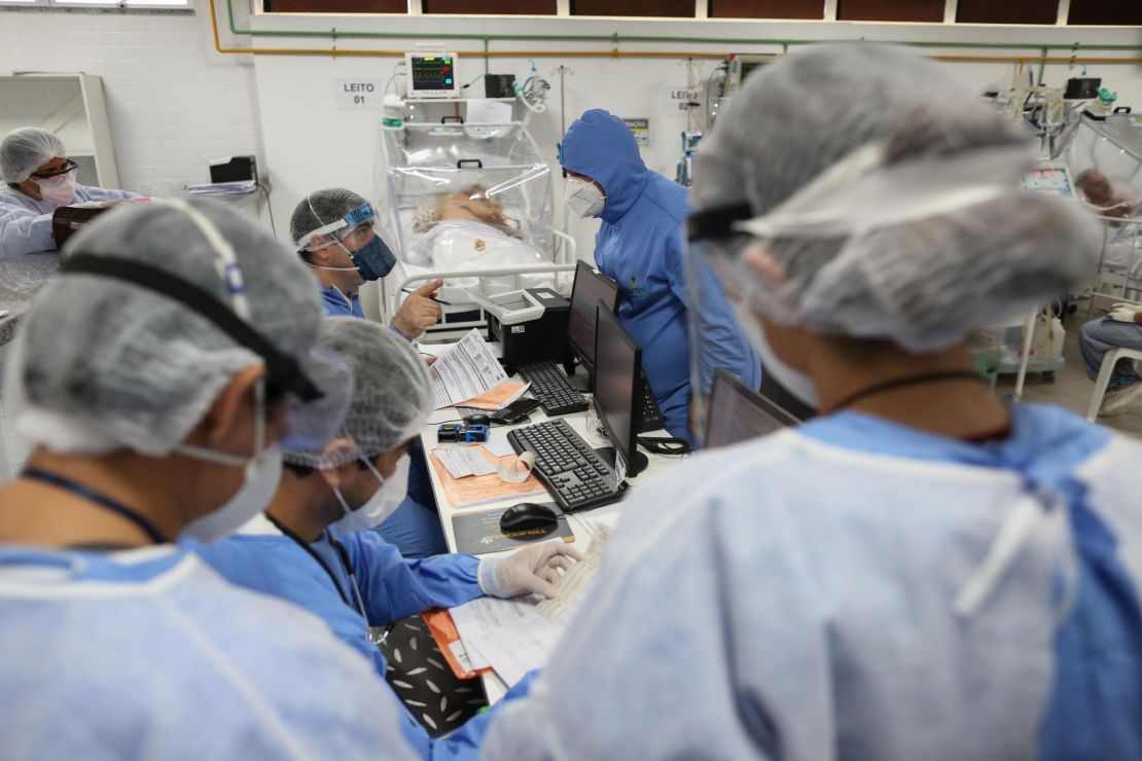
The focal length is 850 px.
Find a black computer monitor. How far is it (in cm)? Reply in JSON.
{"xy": [618, 387], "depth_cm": 141.0}
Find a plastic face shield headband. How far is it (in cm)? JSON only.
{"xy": [283, 372], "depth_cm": 61.7}
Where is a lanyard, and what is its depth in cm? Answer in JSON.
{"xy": [904, 384], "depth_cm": 52.3}
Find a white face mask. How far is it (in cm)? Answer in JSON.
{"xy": [250, 486], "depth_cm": 65.4}
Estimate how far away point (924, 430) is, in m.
0.511
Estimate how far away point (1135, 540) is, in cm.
50.0
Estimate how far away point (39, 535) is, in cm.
53.0
